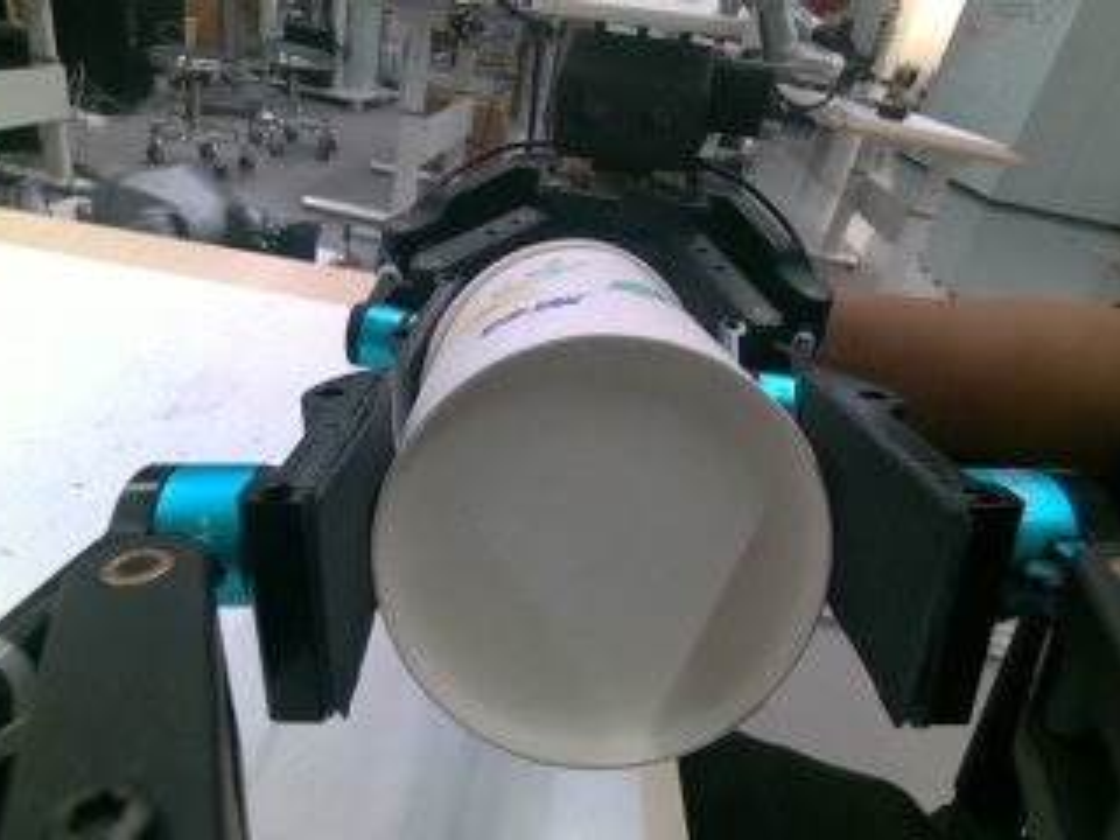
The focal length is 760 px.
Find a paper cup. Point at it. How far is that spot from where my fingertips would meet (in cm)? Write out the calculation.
Where the fingertips would meet: at (589, 469), depth: about 11.4 cm
Paper cup: at (600, 558), depth: about 8.5 cm
Forward = object depth - fingertip depth = 8.5 - 11.4 = -2.9 cm
Right of the fingertips: about -0.1 cm
Down from the fingertips: about 0.8 cm
Distance = sqrt(forward^2 + right^2 + down^2) = sqrt((-2.9)^2 + (-0.1)^2 + 0.8^2) = 3.0 cm
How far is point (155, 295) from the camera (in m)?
0.46
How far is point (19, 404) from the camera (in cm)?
34.1
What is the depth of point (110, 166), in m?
2.73
